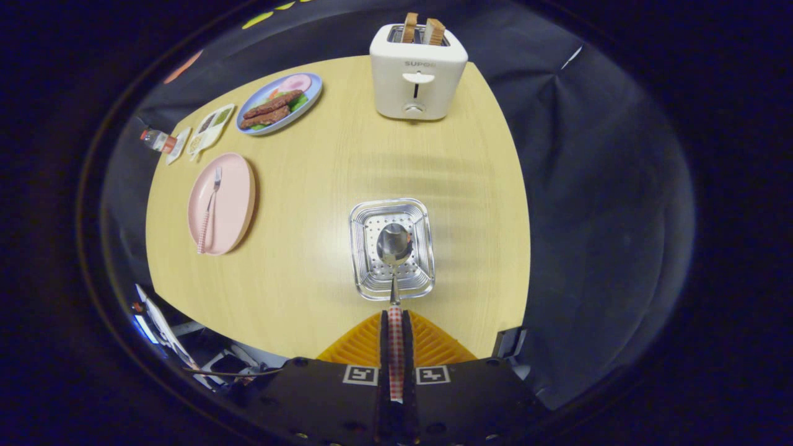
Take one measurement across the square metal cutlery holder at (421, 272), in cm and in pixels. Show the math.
Real span ~ 11.5 cm
Opposite edges: (351, 253), (432, 245)
Span in pixels = sqrt((432 - 351)**2 + (253 - 245)**2) = 81 px
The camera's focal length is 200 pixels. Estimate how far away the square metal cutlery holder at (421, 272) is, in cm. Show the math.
Distance = focal length * real span / span in pixels = 200 * 11.5 / 81 = 28.4 cm
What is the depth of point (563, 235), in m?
0.626
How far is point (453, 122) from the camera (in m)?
0.314
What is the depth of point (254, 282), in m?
0.262
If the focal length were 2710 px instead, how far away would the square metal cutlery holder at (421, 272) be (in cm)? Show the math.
Distance = focal length * real span / span in pixels = 2710 * 11.5 / 81 = 384.8 cm
